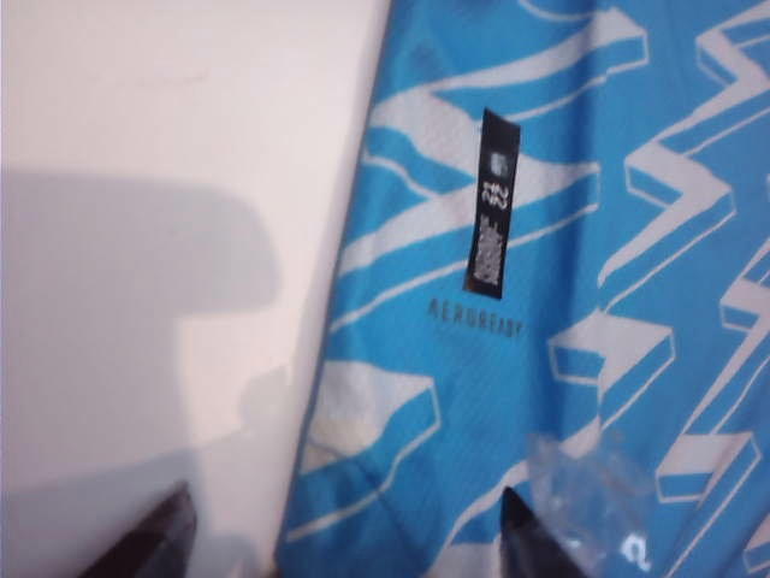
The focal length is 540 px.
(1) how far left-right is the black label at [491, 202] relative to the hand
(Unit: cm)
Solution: right 3.5 cm
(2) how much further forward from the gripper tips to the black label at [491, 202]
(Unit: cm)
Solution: about 7.7 cm
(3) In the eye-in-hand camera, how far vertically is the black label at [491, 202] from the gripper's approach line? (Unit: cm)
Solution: up 2.8 cm
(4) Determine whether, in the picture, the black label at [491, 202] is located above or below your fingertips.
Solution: above
